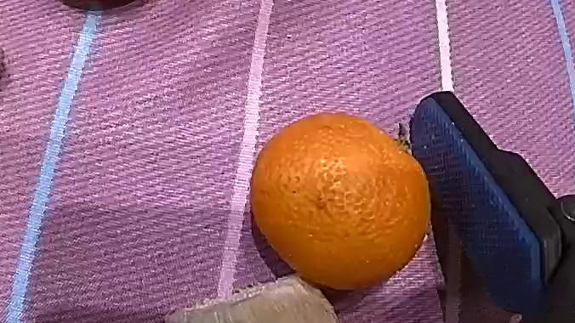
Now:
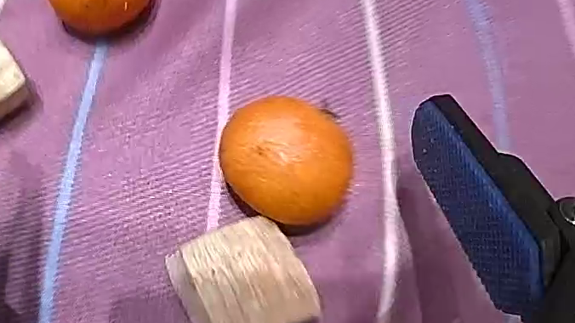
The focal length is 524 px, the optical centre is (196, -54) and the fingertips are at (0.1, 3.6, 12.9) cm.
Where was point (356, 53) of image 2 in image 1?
[421, 54]
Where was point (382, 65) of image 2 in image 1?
[451, 70]
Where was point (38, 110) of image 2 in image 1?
[5, 91]
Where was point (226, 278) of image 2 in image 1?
out of view
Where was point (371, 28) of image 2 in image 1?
[440, 22]
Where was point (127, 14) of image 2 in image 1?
out of view
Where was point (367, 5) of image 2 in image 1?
out of view
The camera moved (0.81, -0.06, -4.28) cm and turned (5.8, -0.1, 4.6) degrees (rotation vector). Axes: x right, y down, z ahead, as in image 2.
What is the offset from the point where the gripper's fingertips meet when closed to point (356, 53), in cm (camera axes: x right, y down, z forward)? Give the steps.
Same point in image 1: (421, 54)
Lens distortion: too large to triangulate
Estimated depth: about 16.1 cm
Right of the camera: about 5.2 cm
Down from the camera: about 3.5 cm
Offset = (right, down, depth) - fingertips = (5.2, 3.5, 16.1) - (0.1, 3.6, 12.9) = (5.1, -0.1, 3.2) cm
Between the fingers? no
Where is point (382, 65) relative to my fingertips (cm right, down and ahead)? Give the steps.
Same point in image 1: (451, 70)
Lens distortion: too large to triangulate
Estimated depth: about 15.7 cm
Right of the camera: about 5.9 cm
Down from the camera: about 3.8 cm
Offset = (right, down, depth) - fingertips = (5.9, 3.8, 15.7) - (0.1, 3.6, 12.9) = (5.8, 0.2, 2.8) cm
Between the fingers? no
